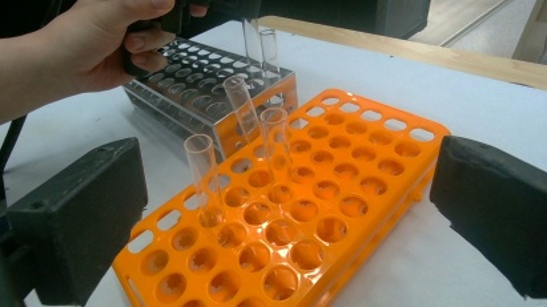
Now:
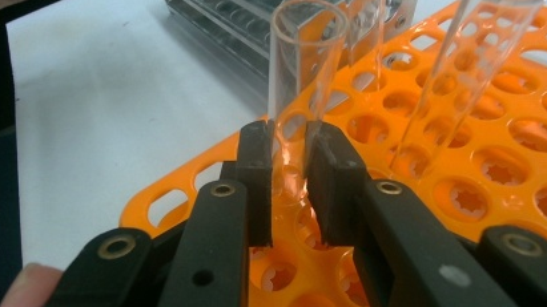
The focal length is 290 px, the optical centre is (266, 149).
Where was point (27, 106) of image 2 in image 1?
[16, 194]
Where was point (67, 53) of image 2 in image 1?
[48, 147]
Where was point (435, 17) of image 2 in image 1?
[304, 106]
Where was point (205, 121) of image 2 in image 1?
[165, 188]
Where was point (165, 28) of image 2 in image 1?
[130, 120]
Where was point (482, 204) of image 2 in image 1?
[316, 211]
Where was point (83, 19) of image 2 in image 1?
[60, 117]
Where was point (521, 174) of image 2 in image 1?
[336, 193]
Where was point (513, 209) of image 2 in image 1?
[328, 211]
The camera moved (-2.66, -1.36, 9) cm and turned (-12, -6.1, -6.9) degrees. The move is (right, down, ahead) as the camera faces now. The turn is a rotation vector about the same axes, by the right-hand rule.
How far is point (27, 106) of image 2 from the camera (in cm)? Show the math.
In image 1: (16, 194)
Lens distortion: small
Without the rotation = (16, 194) rotated by (12, 6.1, 6.9) degrees = (66, 106)
Shift in x = 66 − 27 = 39 px
Pixels from centre = 66 − 266 = -200 px
Depth = (focal length × move right − pixels from centre × move ahead) / shift = (290 × (-2.66) − (-200) × 9) / 39 = (-771.4 − (-1800)) / 39 = 1028.6 / 39 = 26.4 cm
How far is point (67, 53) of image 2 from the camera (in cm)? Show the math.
In image 1: (48, 147)
Lens distortion: small
Without the rotation = (48, 147) rotated by (12, 6.1, 6.9) degrees = (92, 64)
Shift in x = 92 − 67 = 25 px
Pixels from centre = 92 − 266 = -174 px
Depth = (focal length × move right − pixels from centre × move ahead) / shift = (290 × (-2.66) − (-174) × 9) / 25 = (-771.4 − (-1566)) / 25 = 794.6 / 25 = 31.8 cm
